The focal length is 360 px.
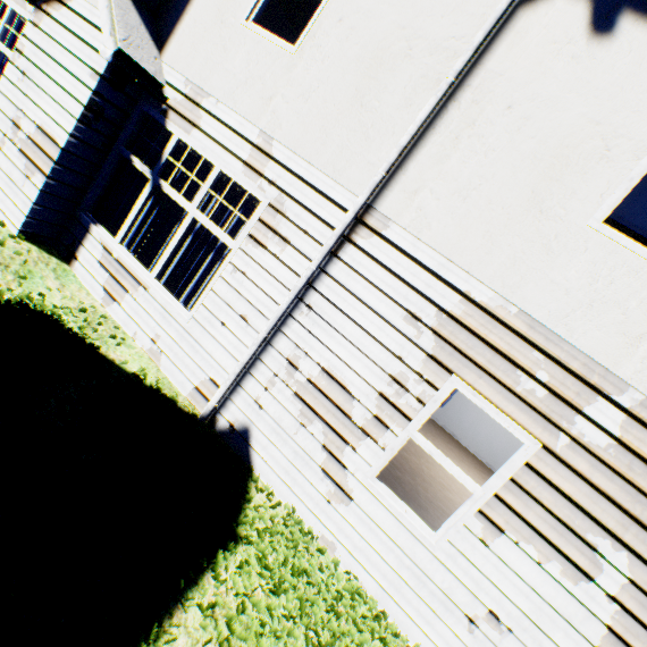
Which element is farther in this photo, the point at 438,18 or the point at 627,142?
the point at 438,18

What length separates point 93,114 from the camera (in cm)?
514

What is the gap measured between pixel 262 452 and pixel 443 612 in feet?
8.44

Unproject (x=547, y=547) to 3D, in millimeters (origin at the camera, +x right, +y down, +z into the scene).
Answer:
(2165, 2165, 3579)

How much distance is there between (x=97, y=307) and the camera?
5487 mm

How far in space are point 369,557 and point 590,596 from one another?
6.85ft

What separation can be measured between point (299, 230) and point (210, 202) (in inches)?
68.8

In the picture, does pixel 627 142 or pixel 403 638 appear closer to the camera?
pixel 627 142

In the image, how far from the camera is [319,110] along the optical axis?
14.7 ft

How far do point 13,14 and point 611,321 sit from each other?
1071cm

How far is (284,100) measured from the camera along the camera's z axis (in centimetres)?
464

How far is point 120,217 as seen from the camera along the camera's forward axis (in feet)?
19.5

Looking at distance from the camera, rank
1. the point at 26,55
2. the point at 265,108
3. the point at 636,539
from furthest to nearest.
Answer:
the point at 26,55 > the point at 265,108 > the point at 636,539

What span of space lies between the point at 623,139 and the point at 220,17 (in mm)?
5197

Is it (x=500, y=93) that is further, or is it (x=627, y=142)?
(x=500, y=93)

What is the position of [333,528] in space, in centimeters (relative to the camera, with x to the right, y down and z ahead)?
(11, 240, 429)

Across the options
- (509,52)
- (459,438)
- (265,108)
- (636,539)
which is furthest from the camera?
(459,438)

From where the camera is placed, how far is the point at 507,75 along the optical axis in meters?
3.78

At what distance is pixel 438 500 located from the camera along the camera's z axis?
7689 mm

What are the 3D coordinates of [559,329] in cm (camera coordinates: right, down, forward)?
(230, 6, 359)

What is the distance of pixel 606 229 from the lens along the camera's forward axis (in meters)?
3.46

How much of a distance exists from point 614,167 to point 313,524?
16.1ft

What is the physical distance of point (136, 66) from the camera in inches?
191
